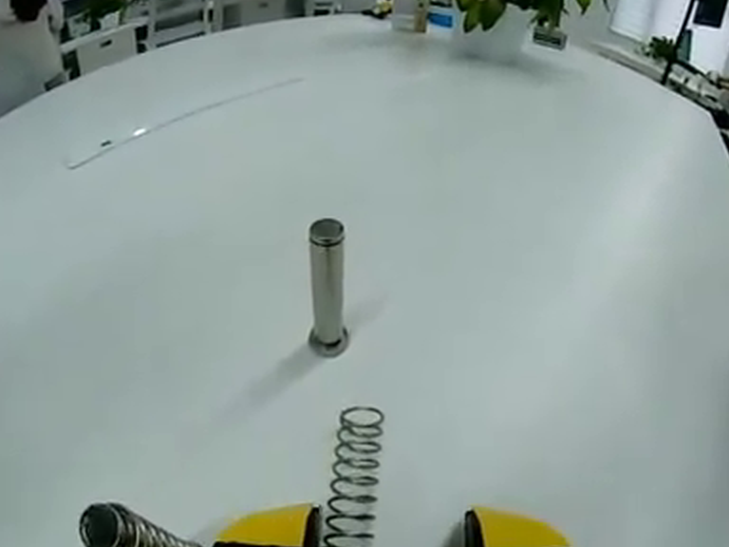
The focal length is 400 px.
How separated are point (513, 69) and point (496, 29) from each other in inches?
3.37

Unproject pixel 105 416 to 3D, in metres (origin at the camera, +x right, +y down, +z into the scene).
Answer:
(-0.109, 0.054, 0.133)

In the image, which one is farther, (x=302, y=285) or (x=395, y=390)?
(x=302, y=285)

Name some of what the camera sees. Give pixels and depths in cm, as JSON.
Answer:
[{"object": "coil", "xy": [143, 540], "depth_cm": 6.4}, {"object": "loose spring", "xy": [357, 483], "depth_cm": 12.3}, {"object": "bare pin", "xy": [329, 289], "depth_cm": 14.2}]

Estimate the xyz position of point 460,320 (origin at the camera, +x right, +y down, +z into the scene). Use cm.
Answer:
(4.4, 2.1, 18.0)

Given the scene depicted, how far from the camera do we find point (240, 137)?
0.321 meters

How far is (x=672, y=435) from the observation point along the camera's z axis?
0.134m

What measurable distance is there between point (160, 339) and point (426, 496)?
0.131 m

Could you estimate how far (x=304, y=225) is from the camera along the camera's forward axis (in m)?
0.228

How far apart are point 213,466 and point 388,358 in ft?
0.270

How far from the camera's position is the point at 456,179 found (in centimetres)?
28.0

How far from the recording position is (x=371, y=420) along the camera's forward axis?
0.464 ft

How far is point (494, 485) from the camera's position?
12.2 centimetres

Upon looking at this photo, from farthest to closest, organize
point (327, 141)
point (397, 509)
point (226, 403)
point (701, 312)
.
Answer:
point (327, 141)
point (701, 312)
point (226, 403)
point (397, 509)

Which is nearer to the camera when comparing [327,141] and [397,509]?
[397,509]

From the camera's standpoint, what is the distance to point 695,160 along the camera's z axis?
457 millimetres

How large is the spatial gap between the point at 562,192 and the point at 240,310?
0.821ft

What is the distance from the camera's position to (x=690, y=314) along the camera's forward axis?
0.637 ft
